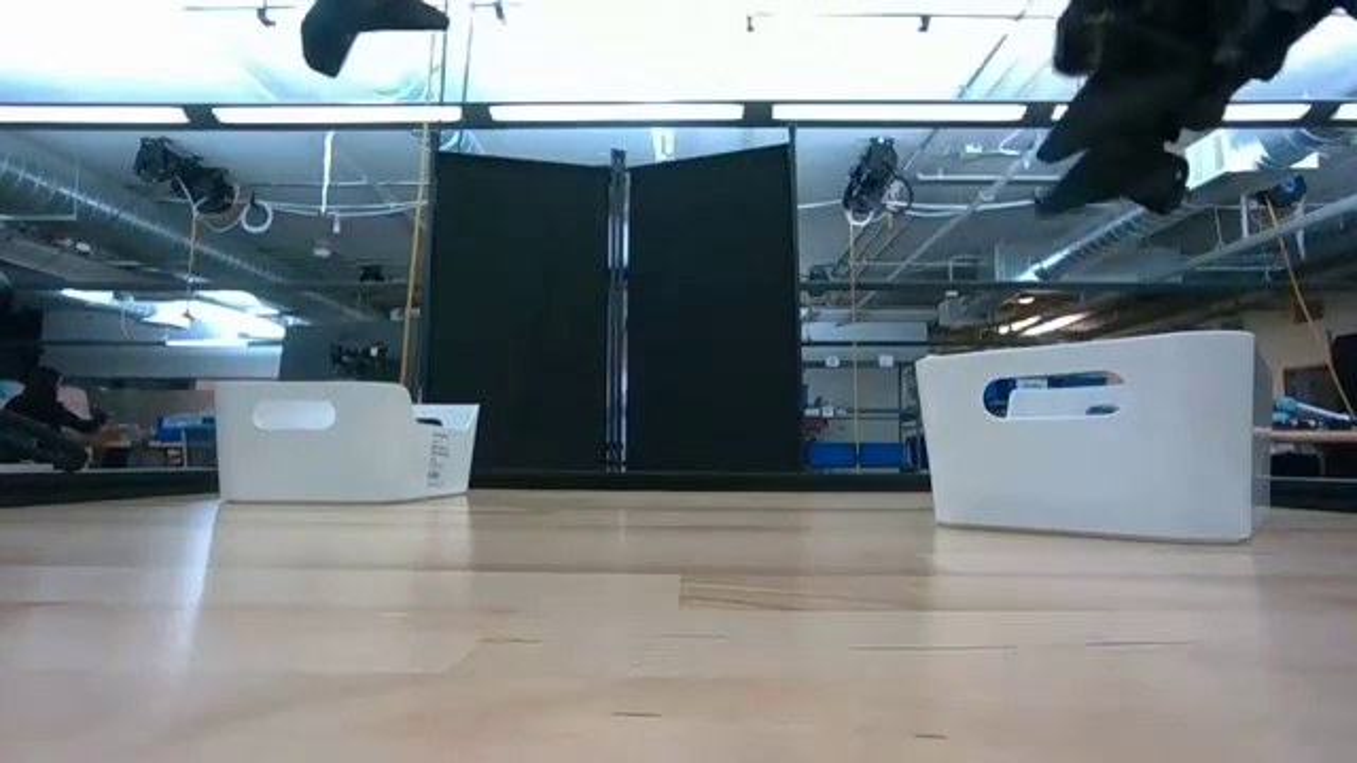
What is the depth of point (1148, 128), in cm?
41.9
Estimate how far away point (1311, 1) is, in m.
0.371
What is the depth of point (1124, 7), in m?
0.402
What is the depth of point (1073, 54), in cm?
44.2
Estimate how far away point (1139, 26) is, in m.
0.353
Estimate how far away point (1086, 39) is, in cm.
42.7
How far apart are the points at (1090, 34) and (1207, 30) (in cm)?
9.1
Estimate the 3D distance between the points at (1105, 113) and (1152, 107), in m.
0.021
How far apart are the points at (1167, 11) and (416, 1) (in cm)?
48.1
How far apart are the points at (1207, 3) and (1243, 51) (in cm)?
5.1
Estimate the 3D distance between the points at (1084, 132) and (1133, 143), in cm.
9.1
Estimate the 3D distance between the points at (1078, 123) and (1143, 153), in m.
0.088
